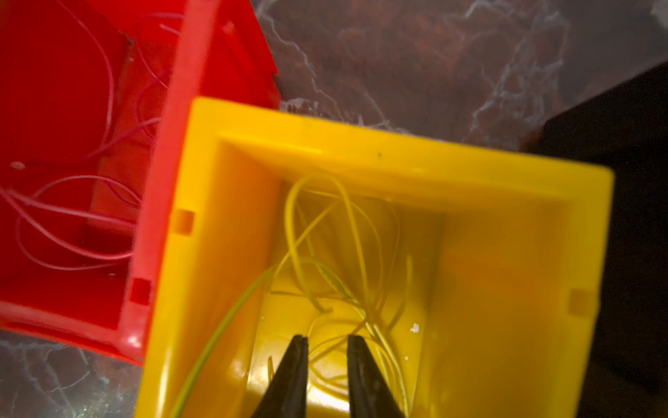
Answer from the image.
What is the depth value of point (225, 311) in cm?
9.1

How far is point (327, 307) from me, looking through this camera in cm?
14.1

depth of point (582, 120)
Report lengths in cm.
11.1

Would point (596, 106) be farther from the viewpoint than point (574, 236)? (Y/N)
Y

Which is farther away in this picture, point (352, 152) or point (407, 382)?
point (407, 382)

